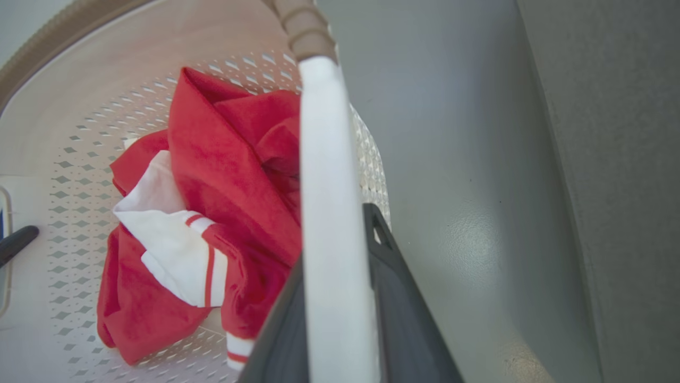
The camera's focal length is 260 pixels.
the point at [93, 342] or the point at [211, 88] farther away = point at [93, 342]
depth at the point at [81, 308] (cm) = 19.9
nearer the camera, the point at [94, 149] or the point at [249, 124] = point at [249, 124]
